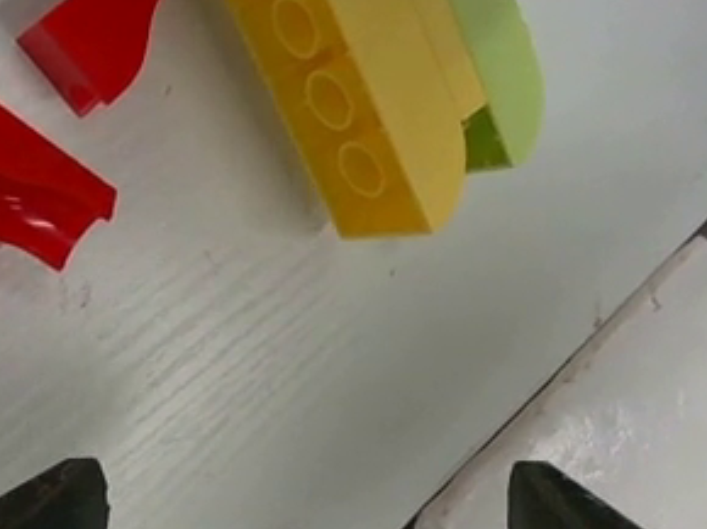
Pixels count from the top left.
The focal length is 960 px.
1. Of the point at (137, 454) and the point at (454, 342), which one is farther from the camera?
the point at (454, 342)
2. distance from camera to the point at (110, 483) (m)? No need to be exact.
0.20 metres
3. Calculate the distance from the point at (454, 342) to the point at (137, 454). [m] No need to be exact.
0.09 metres
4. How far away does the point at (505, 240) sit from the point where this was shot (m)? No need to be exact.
0.26 metres
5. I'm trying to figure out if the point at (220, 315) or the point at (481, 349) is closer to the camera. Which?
the point at (220, 315)
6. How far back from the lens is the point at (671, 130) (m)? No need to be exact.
0.31 metres
